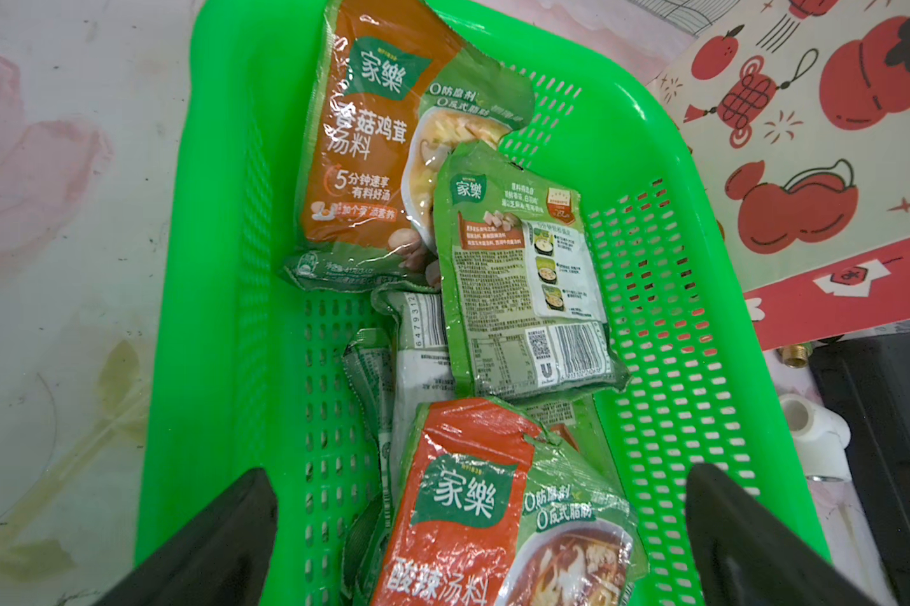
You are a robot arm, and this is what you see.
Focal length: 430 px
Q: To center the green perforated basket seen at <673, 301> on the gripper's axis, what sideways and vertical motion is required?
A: The alignment correction needed for the green perforated basket seen at <673, 301> in the gripper's own frame is 11.6 cm right and 5.5 cm down.
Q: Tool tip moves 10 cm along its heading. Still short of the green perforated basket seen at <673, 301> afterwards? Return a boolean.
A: True
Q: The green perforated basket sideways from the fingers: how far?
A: The left/right gap between the gripper fingers and the green perforated basket measures 11.6 cm right.
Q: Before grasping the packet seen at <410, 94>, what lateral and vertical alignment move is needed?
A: The sideways and vertical offset from the gripper's axis to the packet seen at <410, 94> is 3.8 cm left and 5.3 cm up.
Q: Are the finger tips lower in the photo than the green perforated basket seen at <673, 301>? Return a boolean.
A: True.
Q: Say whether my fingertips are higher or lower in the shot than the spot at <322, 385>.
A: The fingertips are lower in the shot.
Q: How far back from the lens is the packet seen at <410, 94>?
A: The packet seen at <410, 94> appears at a camera distance of 22.9 cm.
